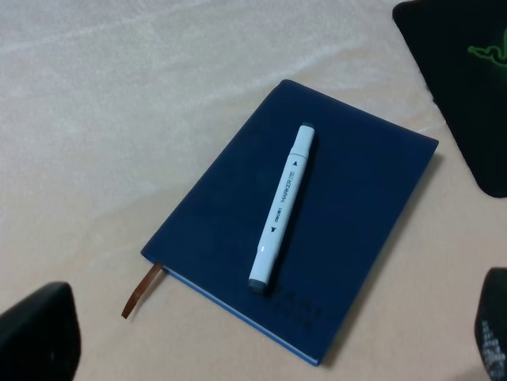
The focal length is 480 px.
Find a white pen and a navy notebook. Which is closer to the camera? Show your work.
White pen: at (272, 237), depth ≈ 34.8 cm
Navy notebook: at (367, 162), depth ≈ 39.6 cm
Compare the depths: 34.8 < 39.6
Answer: white pen
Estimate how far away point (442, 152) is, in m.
0.413
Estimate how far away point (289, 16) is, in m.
0.504
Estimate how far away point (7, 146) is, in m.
0.420
